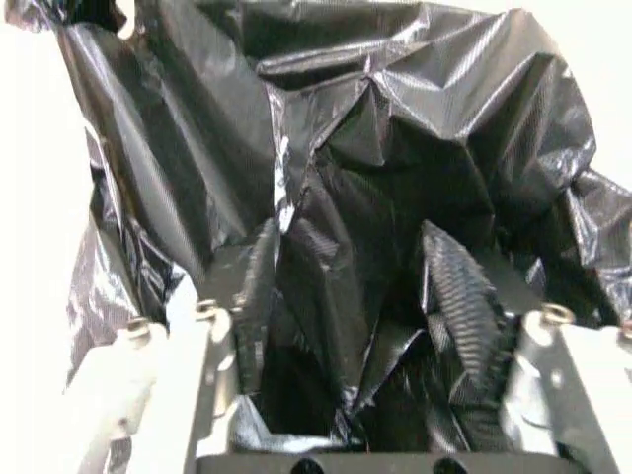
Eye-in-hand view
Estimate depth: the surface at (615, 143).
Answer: 13.0 cm.
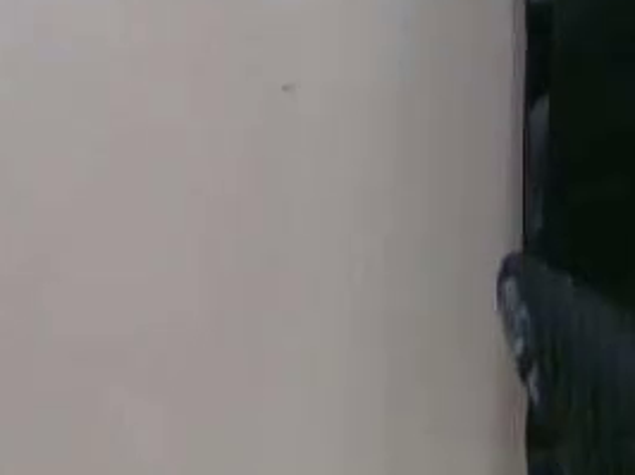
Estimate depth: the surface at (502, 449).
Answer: 48.3 cm.
